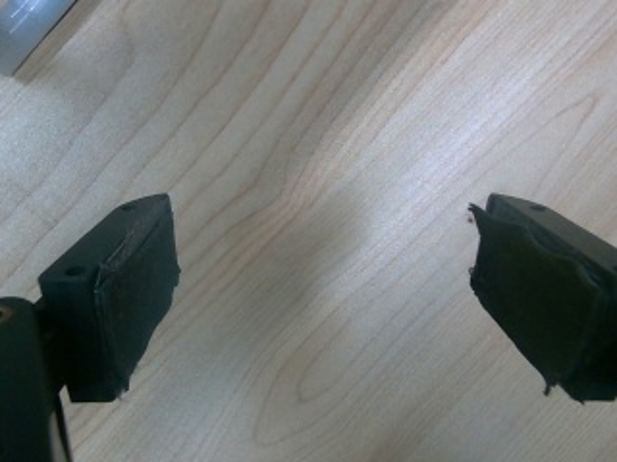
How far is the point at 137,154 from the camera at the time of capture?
0.431ft

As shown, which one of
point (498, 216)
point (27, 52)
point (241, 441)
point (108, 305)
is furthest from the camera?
point (241, 441)

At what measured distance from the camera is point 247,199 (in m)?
0.138

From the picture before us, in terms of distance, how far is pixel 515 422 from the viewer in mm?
160

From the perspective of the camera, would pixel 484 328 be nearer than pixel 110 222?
No

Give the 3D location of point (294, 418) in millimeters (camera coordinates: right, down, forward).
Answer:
(-5, 66, 147)

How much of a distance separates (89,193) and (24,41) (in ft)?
0.151

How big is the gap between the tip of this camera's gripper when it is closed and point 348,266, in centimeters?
4.2

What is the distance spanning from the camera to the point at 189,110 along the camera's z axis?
0.133 meters

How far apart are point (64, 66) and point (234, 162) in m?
0.059

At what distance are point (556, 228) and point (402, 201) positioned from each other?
2.58 inches

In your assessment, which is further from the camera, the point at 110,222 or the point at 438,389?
the point at 438,389

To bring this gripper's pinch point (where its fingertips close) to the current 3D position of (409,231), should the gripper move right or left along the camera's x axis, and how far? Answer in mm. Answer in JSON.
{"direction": "right", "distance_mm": 33}

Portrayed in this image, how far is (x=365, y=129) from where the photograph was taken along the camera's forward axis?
0.465 ft

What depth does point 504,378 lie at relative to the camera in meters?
0.158

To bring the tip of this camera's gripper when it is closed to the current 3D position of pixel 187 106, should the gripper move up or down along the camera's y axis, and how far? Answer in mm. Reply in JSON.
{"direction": "up", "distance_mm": 35}

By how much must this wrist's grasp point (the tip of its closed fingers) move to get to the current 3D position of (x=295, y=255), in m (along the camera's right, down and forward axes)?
(-0.007, 0.013, 0.034)

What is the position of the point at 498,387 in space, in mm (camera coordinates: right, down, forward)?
(71, 59, 158)

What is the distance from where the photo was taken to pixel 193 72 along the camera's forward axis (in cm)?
13.2

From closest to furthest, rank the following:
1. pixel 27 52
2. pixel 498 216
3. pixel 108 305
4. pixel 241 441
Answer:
pixel 108 305
pixel 498 216
pixel 27 52
pixel 241 441

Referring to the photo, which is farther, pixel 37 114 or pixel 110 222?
pixel 37 114

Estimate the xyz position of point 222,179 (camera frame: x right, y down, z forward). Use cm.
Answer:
(-2.8, -1.7, 13.6)

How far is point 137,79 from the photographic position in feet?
0.425

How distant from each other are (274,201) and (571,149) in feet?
0.362

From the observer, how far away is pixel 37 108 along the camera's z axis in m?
0.126

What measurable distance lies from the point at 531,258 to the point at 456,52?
9.1cm

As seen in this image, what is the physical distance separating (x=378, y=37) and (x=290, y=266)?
0.082 m
